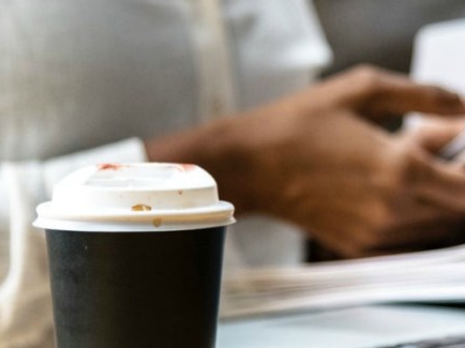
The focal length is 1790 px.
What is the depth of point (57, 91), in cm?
126.3
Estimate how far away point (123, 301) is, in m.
0.755
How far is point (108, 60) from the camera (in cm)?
128.9
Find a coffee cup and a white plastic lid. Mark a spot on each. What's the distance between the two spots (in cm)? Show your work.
Coffee cup: pixel (135, 297), depth ≈ 75.5 cm
White plastic lid: pixel (134, 199), depth ≈ 75.0 cm
Offset in the image plane ≈ 4.1 cm
Depth offset = 75.5 - 75.0 = 0.5 cm
Distance = sqrt(offset in the image plane^2 + depth offset^2) = sqrt(4.1^2 + 0.5^2) = 4.1 cm
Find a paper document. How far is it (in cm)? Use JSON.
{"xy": [409, 277], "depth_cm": 109.2}
